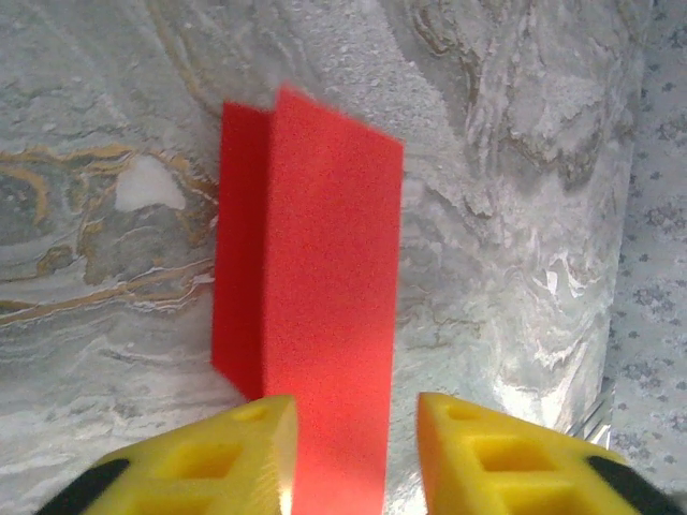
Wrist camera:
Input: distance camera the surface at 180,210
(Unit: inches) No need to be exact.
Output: Somewhere near 6 in.
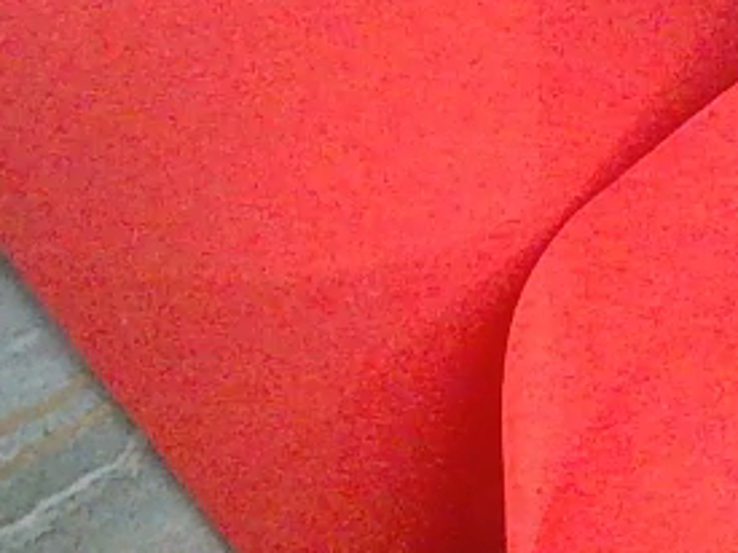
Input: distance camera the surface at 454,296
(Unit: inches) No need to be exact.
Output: Somewhere near 4 in.
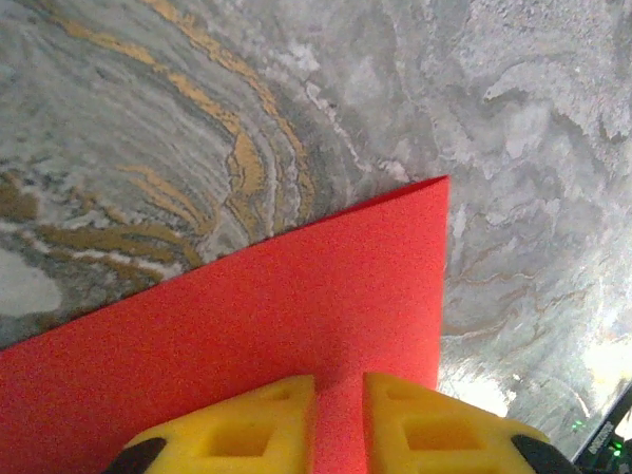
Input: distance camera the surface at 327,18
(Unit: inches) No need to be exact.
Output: Somewhere near 3 in.
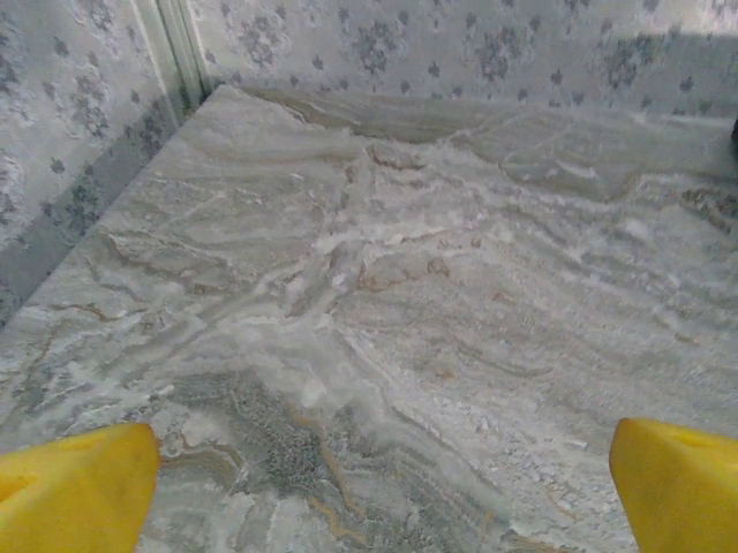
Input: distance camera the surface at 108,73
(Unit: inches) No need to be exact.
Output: Somewhere near 15 in.
